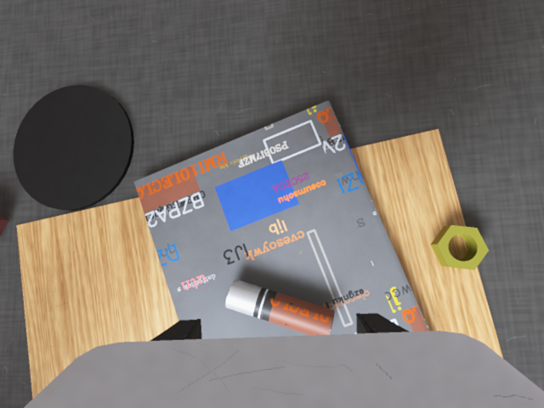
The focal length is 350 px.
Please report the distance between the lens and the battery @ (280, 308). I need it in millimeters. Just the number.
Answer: 208
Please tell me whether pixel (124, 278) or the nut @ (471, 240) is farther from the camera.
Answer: pixel (124, 278)
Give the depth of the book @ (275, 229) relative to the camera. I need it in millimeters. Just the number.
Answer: 232
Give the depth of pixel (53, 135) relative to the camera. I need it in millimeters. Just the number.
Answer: 270
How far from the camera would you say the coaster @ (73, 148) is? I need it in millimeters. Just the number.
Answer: 266
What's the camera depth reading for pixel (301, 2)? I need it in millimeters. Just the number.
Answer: 261
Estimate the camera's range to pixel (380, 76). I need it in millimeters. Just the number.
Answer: 247
